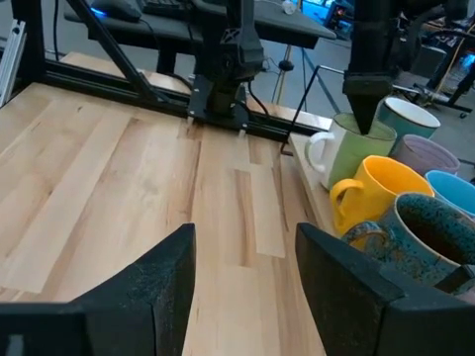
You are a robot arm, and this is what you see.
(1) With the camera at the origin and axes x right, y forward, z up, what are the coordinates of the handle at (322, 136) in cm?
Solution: (15.4, 47.9, 6.4)
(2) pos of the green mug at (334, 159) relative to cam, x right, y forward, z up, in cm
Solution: (16.6, 45.8, 2.9)
